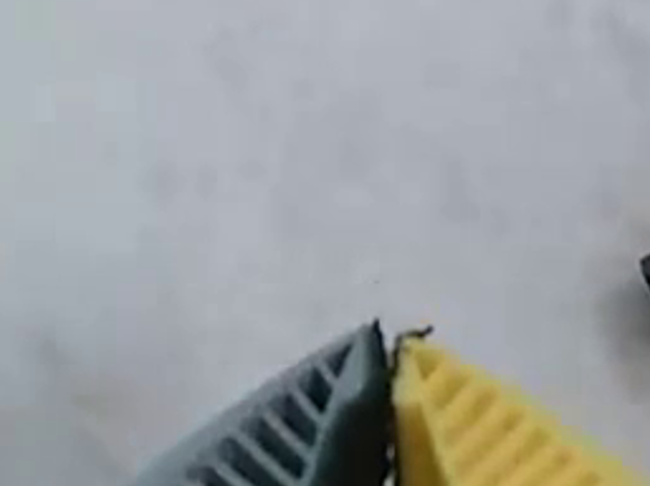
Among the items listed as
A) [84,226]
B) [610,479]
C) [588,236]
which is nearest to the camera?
[610,479]

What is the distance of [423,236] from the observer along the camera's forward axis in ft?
0.685

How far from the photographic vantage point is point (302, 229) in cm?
21.5

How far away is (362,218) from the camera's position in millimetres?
212

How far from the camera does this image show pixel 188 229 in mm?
220

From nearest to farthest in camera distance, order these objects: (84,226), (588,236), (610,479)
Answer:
(610,479) < (588,236) < (84,226)

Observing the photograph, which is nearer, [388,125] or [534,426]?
[534,426]

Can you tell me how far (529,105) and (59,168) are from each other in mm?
92

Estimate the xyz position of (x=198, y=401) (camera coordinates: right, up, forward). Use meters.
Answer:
(-0.022, -0.028, 0.211)

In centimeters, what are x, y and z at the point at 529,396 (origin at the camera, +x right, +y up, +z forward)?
(3.6, -2.7, 19.8)

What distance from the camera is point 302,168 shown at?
21.8 cm

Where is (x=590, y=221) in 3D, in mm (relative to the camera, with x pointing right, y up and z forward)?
(48, 4, 202)

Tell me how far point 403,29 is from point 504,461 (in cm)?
12.7

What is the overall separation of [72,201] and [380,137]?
0.061 meters

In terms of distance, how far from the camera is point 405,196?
8.33 inches

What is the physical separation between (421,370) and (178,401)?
95 mm

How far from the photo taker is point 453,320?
20.4cm

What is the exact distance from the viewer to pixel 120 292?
220 millimetres

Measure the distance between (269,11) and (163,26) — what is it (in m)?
0.022

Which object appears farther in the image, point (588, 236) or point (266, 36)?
point (266, 36)

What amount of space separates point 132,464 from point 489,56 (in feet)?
0.324

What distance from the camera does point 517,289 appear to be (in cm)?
20.2

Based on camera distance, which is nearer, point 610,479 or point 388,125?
point 610,479
